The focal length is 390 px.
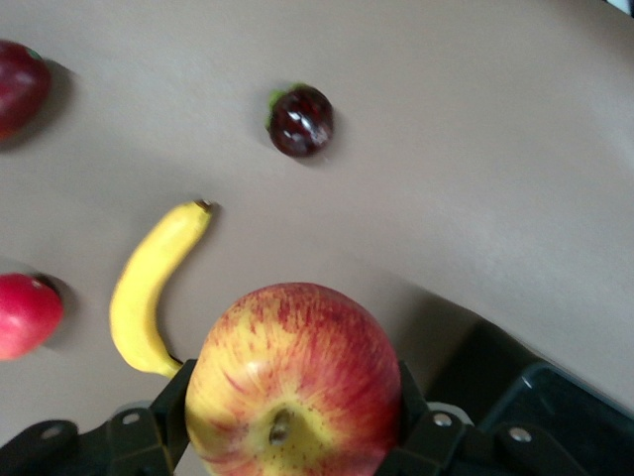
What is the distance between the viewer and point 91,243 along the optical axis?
0.389 metres

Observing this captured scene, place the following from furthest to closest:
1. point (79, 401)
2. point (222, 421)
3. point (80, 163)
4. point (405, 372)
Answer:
point (79, 401) → point (80, 163) → point (405, 372) → point (222, 421)

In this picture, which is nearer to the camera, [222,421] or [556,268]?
[222,421]

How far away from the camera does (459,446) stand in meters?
0.100

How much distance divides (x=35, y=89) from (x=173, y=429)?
347 millimetres

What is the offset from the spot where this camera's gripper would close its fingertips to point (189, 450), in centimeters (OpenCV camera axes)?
(-13.8, 17.4, 26.8)

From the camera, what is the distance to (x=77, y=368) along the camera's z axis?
16.25 inches

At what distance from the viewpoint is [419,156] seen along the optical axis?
14.76 inches

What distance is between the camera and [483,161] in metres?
0.376

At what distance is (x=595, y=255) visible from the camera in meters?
0.393

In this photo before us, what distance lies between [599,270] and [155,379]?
0.486 metres

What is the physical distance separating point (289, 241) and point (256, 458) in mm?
283

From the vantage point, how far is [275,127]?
0.329 metres

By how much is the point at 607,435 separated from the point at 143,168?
0.577 metres

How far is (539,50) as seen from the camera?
1.175 ft

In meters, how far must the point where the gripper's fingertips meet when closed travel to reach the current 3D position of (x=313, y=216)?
0.237

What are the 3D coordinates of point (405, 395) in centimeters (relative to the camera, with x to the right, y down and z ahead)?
(2.8, 5.0, 12.6)

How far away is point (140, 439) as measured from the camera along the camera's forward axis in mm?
99

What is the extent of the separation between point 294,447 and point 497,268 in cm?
34.1

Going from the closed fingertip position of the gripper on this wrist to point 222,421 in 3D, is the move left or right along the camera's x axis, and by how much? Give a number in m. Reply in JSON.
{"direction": "left", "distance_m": 0.018}

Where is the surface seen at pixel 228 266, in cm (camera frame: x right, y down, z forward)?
(-9.4, 2.5, 39.4)

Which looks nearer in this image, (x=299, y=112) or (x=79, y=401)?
(x=299, y=112)

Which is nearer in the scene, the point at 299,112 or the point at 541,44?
the point at 299,112

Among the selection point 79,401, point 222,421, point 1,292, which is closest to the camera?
point 222,421

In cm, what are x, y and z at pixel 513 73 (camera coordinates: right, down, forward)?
(18.4, -16.0, 36.2)

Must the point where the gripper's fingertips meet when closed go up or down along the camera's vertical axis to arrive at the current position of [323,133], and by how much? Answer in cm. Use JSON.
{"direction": "up", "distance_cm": 15.5}

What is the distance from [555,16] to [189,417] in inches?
17.24
